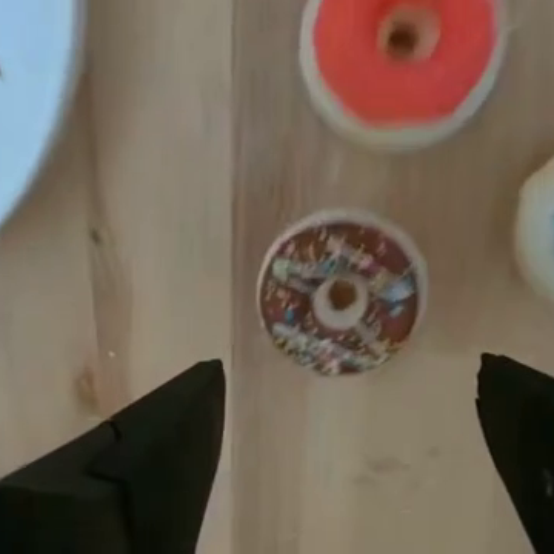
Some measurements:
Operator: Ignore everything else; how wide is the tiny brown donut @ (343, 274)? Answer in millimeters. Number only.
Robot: 52
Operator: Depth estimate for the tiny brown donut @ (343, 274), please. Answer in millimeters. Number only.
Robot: 150
